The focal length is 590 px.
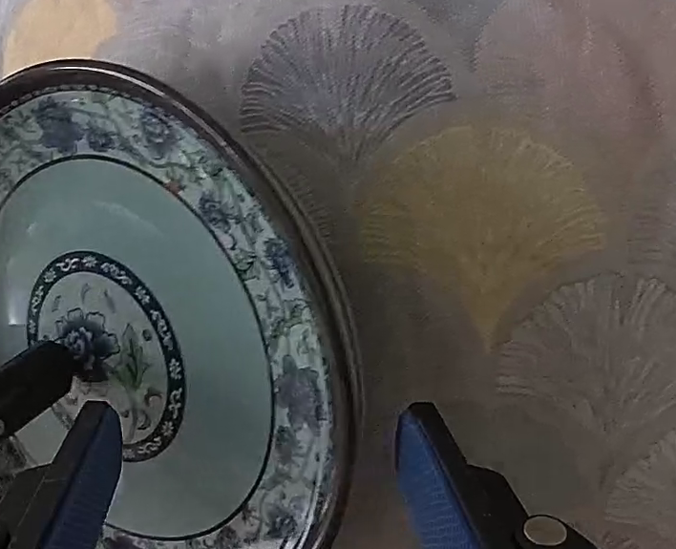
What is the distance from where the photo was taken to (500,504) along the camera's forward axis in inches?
3.40

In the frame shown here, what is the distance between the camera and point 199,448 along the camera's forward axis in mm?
144

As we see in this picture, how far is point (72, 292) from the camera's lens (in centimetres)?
15.1

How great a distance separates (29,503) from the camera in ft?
0.26

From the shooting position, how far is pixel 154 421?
15.0 centimetres

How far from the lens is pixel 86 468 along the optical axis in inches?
3.52
